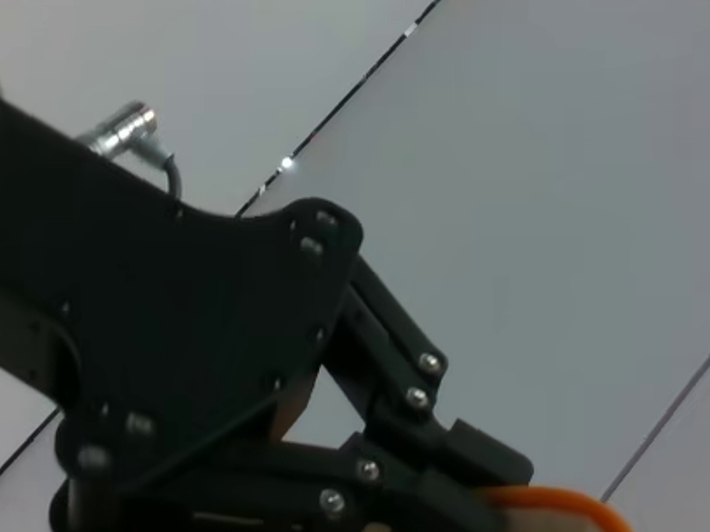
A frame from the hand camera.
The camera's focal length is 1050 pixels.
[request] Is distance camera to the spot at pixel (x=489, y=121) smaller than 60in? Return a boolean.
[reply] True
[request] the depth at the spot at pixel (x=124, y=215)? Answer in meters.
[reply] It's 0.207m away.
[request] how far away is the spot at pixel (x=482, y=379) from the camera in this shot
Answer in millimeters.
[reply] 654mm or so.
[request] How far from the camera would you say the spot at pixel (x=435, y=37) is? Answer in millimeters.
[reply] Estimated at 875mm.
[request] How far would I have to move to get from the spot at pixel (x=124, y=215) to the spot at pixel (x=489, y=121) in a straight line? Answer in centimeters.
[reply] Around 60.5cm.
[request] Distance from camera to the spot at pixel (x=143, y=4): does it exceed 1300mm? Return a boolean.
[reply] False
